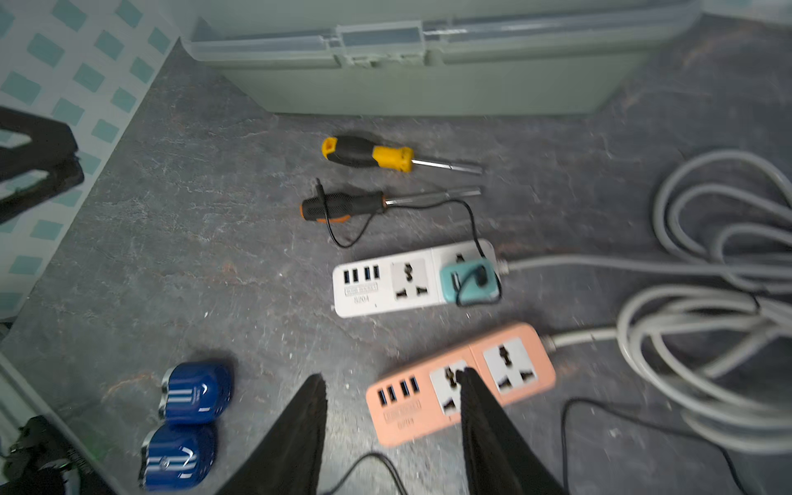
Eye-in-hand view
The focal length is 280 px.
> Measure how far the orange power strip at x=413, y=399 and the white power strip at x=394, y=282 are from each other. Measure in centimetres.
9.6 centimetres
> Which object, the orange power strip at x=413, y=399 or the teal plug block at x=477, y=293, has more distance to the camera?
The orange power strip
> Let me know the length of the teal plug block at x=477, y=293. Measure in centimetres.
4.2 centimetres
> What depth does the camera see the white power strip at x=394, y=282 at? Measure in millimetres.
266 millimetres
